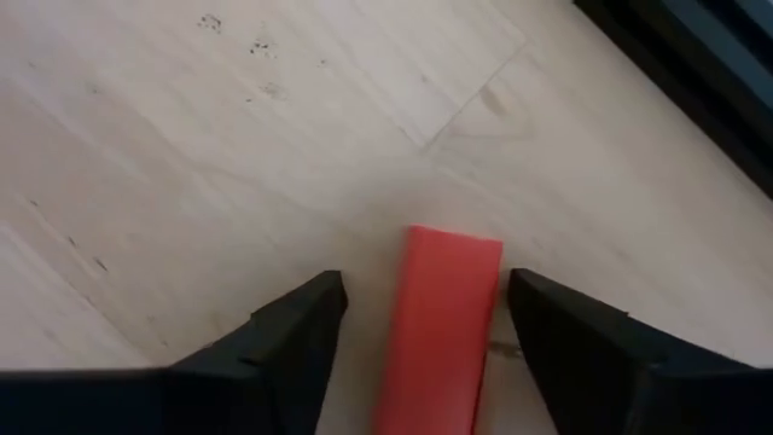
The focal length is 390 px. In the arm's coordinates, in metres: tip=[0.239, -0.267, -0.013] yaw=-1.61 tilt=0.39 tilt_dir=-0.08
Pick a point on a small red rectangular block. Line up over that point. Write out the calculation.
Small red rectangular block: pixel (449, 272)
Where the gripper would land: (426, 286)
Error right in the picture ≈ 0.004 m
Error up in the picture ≈ 0.005 m
Picture right, in the arm's axes = (cos(yaw), sin(yaw)) = (cos(-1.61), sin(-1.61)) = (-0.039, -0.999)
Picture up, in the arm's axes = (-sin(yaw), cos(yaw)) = (0.999, -0.039)
Move = error right × picture right + error up × picture up = 0.004 × (-0.039, -0.999) + 0.005 × (0.999, -0.039) = (0.005, -0.004) m
Target = tip + move = (0.239, -0.267) + (0.005, -0.004) = (0.244, -0.271) m
Distance to move = √(0.005² + (-0.004)²) = 0.006 m
Lined up to begin with (within 0.02 m)? 0.006 < 0.02, so yes
